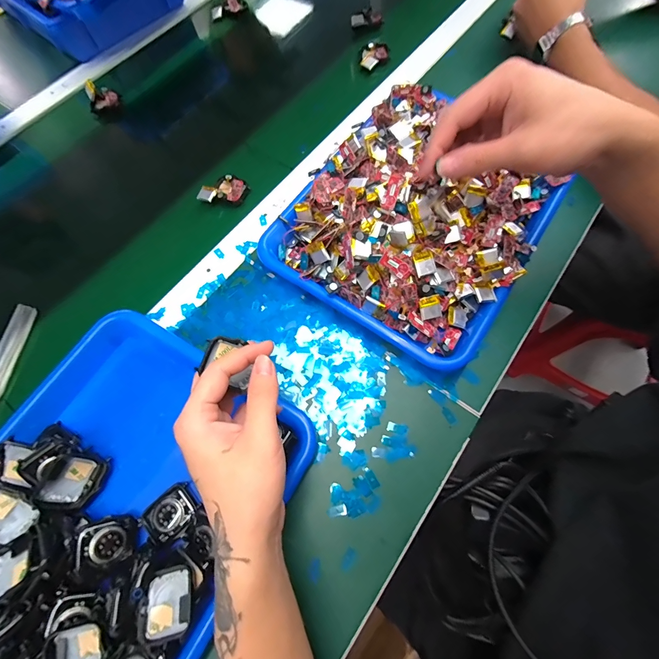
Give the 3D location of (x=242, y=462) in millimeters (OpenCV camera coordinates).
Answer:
(-53, 81, 202)

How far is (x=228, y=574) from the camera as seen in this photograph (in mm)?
192

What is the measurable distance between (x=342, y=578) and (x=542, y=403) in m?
0.370

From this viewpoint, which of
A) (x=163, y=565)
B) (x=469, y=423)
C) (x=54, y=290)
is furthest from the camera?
(x=54, y=290)

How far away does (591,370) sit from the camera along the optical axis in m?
1.080

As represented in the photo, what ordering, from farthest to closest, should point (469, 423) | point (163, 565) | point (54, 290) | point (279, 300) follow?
point (54, 290), point (279, 300), point (469, 423), point (163, 565)

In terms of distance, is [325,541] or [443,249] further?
[443,249]

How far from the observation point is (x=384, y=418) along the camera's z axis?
31.8cm

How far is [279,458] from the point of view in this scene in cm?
21.0

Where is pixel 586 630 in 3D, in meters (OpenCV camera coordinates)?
(0.188, 0.220, 0.243)

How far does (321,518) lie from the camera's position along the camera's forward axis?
0.291 m

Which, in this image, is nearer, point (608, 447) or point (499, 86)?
point (499, 86)

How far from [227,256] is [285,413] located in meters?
0.200

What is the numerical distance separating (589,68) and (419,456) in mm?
491

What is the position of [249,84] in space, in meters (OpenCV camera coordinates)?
(-0.265, -0.811, 1.100)

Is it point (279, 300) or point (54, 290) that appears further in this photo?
point (54, 290)

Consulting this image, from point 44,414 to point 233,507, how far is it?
0.768 ft

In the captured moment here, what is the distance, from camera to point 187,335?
1.171 ft

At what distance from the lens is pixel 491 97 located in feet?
0.767

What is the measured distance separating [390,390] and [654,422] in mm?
197

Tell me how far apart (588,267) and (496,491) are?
49.0 cm

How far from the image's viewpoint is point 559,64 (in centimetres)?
41.9

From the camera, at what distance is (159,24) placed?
57.4cm
